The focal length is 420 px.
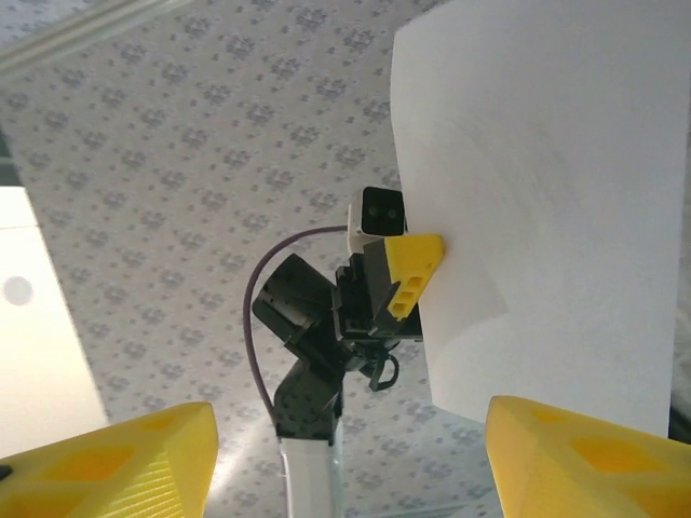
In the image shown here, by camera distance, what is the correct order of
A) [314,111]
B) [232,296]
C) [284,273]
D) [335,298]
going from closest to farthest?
[335,298], [284,273], [314,111], [232,296]

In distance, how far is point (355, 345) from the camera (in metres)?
0.367

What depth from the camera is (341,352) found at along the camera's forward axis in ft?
1.298

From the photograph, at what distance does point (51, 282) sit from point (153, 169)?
66.74 inches

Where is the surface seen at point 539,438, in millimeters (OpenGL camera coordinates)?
(32, -30, -70)

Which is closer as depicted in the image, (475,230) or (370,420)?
(475,230)

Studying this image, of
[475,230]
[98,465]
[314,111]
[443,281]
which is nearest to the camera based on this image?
[98,465]

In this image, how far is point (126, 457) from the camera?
68 millimetres

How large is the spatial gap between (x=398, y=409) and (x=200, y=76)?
0.680 metres

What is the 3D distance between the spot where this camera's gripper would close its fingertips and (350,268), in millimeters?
247

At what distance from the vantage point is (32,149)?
0.804 meters

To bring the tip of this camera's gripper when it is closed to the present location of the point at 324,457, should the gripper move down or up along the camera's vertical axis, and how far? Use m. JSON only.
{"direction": "down", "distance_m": 0.161}

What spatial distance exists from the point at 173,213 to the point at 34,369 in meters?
1.620

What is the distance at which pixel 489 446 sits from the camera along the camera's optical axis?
0.304ft

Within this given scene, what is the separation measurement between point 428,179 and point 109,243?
73.9 centimetres

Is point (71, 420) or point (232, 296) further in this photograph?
point (71, 420)

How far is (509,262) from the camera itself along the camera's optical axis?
23.8cm

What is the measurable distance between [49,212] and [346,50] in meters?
0.649

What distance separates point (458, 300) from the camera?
0.271 m

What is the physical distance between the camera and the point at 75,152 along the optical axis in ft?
2.598

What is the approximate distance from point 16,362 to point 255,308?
1972 mm

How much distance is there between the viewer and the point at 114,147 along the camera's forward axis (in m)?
0.777

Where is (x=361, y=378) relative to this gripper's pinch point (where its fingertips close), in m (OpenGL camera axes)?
(0.024, -0.172, -0.643)

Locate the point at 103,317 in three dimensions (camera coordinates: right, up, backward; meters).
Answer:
(-0.488, -0.117, -0.837)

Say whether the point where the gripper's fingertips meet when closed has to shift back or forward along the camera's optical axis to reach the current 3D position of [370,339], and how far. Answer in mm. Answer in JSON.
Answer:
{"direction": "forward", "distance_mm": 228}

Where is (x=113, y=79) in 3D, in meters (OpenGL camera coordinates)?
(-0.422, 0.327, -0.757)

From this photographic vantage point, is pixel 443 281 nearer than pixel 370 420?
Yes
